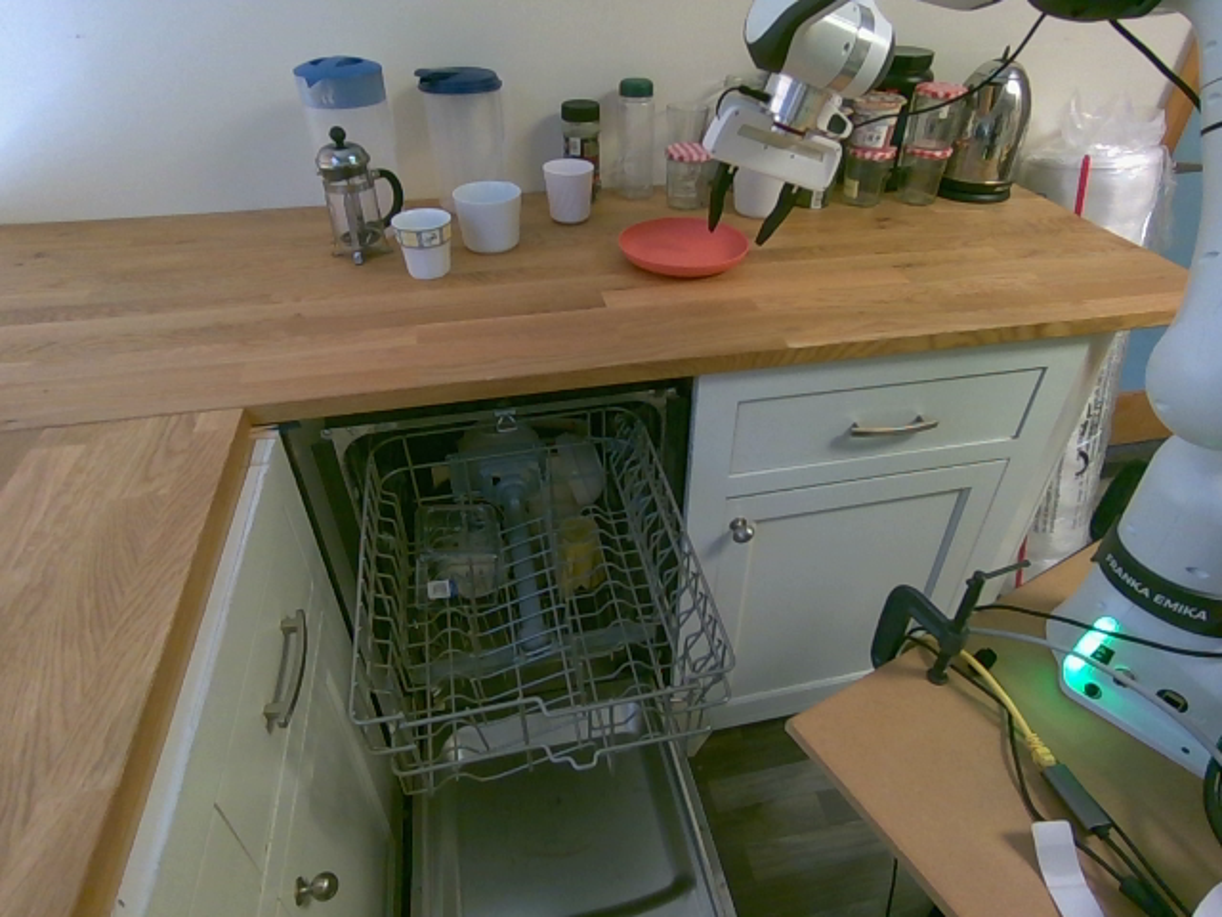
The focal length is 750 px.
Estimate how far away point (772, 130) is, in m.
1.022
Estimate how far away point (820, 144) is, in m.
1.045
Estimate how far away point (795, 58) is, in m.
0.868
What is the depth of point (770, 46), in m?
0.856
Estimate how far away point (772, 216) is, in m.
1.111
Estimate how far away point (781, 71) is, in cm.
89.4
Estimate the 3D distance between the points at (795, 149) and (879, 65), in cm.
17.8
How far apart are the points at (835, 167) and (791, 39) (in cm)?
25.6
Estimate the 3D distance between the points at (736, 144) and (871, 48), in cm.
20.6
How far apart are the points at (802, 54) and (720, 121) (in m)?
0.156
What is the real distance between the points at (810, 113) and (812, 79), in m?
0.095
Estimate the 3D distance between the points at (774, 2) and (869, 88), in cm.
15.9
